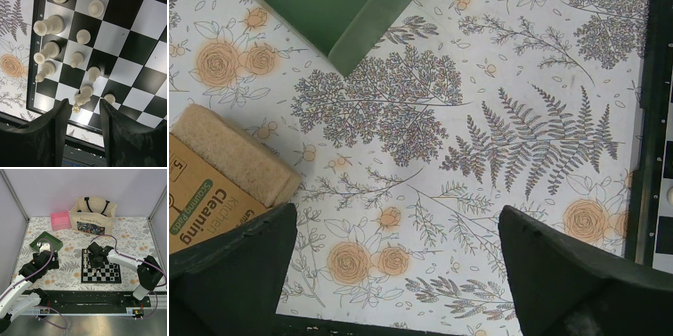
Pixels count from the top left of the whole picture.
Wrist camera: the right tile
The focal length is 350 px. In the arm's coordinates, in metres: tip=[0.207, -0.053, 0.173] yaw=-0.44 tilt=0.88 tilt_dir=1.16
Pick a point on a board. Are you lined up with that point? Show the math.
Board: pixel (658, 128)
Going straight down, the gripper lands at: (405, 190)
Error right in the picture ~ 0.213 m
Error up in the picture ~ 0.055 m
Picture right, in the arm's axes = (cos(yaw), sin(yaw)) = (cos(-0.44), sin(-0.44)) = (0.905, -0.426)
Picture up, in the arm's axes = (-sin(yaw), cos(yaw)) = (0.426, 0.905)
Move = error right * picture right + error up * picture up = 0.213 * (0.905, -0.426) + 0.055 * (0.426, 0.905) = (0.216, -0.041) m
Target = tip + move = (0.207, -0.053) + (0.216, -0.041) = (0.423, -0.094) m
Distance to move = sqrt(0.216**2 + (-0.041)**2) = 0.220 m
Lined up (within 0.02 m)? 0.220 >= 0.02, so no
